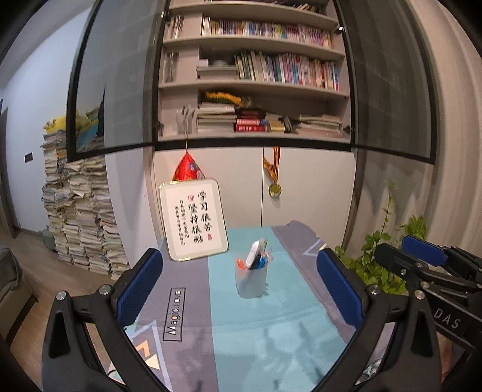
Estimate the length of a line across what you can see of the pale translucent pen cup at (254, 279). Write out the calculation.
Real size ≈ 7.0 cm
Edges: (235, 278), (266, 281)
Size in pixels = √((266 - 235)² + (281 - 278)²) = 31 px
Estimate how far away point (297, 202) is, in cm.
93.1
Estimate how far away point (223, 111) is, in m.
0.827
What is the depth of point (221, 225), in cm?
59.3
